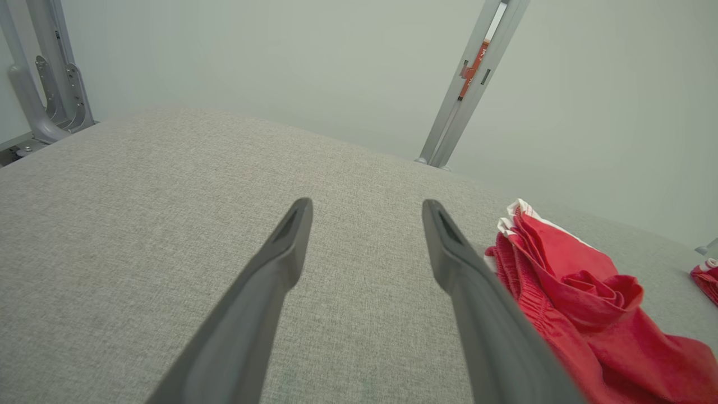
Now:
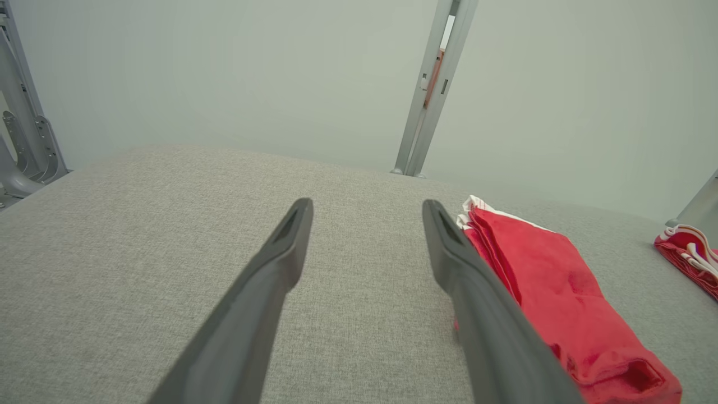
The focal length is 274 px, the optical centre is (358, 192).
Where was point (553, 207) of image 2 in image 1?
[588, 220]
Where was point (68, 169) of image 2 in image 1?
[95, 120]
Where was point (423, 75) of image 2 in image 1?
[464, 62]
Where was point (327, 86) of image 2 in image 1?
[361, 63]
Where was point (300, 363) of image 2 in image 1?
[317, 357]
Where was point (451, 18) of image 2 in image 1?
[502, 6]
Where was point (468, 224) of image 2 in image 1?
[511, 229]
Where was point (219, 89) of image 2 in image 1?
[250, 54]
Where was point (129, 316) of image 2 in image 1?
[144, 284]
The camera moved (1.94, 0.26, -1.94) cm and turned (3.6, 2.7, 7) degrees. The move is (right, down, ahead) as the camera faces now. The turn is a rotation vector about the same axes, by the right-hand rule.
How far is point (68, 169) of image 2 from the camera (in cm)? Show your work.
Same point in image 1: (95, 120)
Lens distortion: too large to triangulate
Depth by eye ≈ 78.7 cm
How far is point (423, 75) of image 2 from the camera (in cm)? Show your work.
Same point in image 1: (464, 62)
Lens distortion: small
Corrected for the turn = (464, 62) rotated by (-3.6, -2.7, -7) degrees = (432, 74)
Parallax in x = 432 − 423 = 9 px, too small to triangulate
Depth by eye ≈ 66.5 cm
